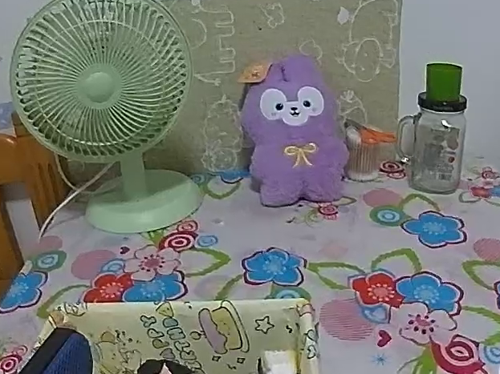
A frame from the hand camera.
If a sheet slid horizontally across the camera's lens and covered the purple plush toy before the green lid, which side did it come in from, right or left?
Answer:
left
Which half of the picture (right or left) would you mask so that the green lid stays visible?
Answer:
left
